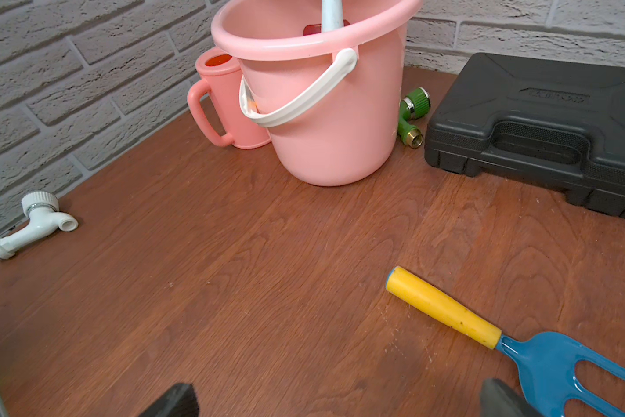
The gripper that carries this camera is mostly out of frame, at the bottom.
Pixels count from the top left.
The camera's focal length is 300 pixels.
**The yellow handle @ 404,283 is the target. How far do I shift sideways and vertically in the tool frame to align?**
2.2 inches to the right, 2.9 inches down.

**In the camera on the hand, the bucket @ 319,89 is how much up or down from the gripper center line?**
3.0 inches up.

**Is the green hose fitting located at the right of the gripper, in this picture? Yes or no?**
Yes.

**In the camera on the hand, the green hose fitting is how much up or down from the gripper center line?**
2.1 inches up.

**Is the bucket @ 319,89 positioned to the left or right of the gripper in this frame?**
Left.

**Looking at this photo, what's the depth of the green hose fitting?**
Approx. 17.2 inches.

